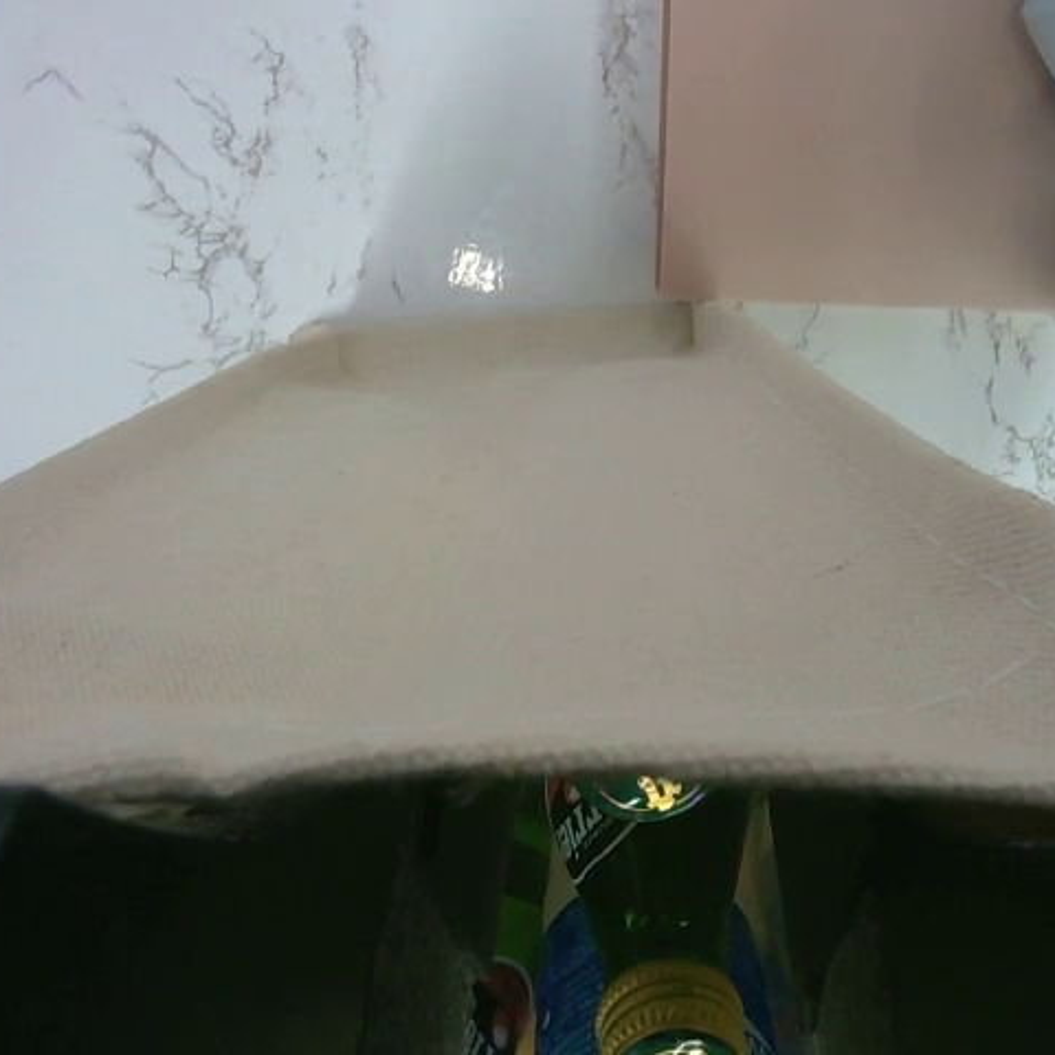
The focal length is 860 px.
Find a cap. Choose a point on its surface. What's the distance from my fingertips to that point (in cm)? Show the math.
Where the fingertips would meet: at (640, 638), depth ≈ 14.9 cm
Cap: at (664, 1005), depth ≈ 15.6 cm
Ahead = object depth - fingertip depth = 15.6 - 14.9 = 0.7 cm
Right of the fingertips ≈ 0.4 cm
Down from the fingertips ≈ 6.8 cm
Straight-line distance = √(ahead² + right² + down²) = √(0.7² + 0.4² + 6.8²) = 6.8 cm
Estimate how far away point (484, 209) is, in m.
0.277
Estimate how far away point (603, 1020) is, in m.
0.163
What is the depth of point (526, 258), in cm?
28.3
